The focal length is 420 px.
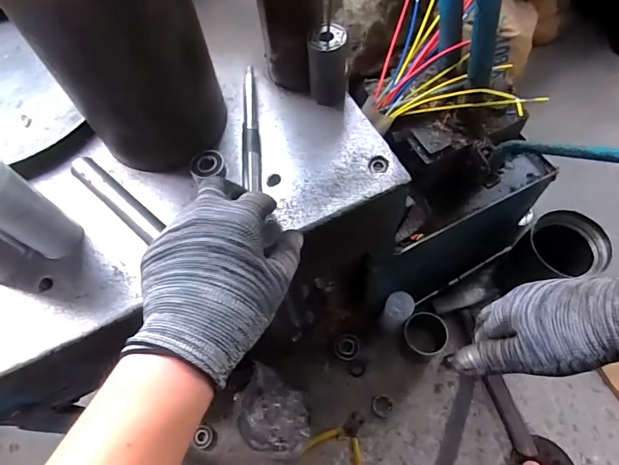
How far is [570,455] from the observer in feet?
2.206

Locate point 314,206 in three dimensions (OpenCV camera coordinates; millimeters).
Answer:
(4, -25, 399)

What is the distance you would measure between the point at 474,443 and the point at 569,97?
0.915 meters

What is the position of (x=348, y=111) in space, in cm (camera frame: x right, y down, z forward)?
(4.1, -12.9, 45.2)

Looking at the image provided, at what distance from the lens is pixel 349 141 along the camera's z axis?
0.434 metres

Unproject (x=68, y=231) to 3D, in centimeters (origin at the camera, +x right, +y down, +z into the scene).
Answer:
(-21.8, -0.1, 38.3)

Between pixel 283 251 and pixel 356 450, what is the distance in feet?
1.636

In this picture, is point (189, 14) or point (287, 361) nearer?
point (189, 14)

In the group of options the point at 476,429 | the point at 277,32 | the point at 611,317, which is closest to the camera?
the point at 611,317

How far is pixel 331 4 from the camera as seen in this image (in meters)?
0.604

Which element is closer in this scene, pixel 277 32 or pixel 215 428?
pixel 277 32

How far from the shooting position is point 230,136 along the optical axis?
44.4cm

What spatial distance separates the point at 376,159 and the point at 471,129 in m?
0.190

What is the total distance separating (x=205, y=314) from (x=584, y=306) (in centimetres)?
26.7

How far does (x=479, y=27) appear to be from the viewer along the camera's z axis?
43.2 centimetres

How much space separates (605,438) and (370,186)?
2.064ft

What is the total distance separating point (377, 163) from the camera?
422mm

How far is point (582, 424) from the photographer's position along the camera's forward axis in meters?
0.697

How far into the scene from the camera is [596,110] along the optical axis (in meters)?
1.073

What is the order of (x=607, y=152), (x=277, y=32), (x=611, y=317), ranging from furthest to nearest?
(x=277, y=32) > (x=607, y=152) > (x=611, y=317)

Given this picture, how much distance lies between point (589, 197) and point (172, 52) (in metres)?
0.863

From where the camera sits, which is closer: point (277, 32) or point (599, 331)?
point (599, 331)

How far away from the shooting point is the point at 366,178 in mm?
410
